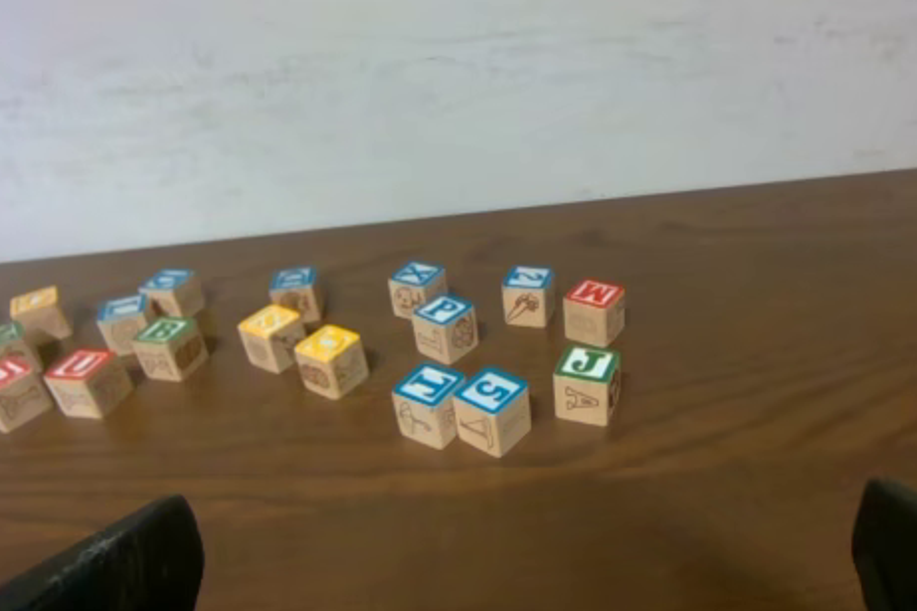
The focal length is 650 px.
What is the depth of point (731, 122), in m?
0.59
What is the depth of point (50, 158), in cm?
56.2
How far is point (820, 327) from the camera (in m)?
0.41
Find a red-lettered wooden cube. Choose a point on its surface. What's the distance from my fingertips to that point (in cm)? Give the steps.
Where the fingertips would meet: at (511, 550), depth ≈ 9.5 cm
Red-lettered wooden cube: at (88, 379), depth ≈ 38.1 cm
Ahead = object depth - fingertip depth = 38.1 - 9.5 = 28.6 cm
Right of the fingertips ≈ -25.2 cm
Down from the fingertips ≈ 0.4 cm
Distance = √(ahead² + right² + down²) = √(28.6² + (-25.2)² + 0.4²) = 38.1 cm
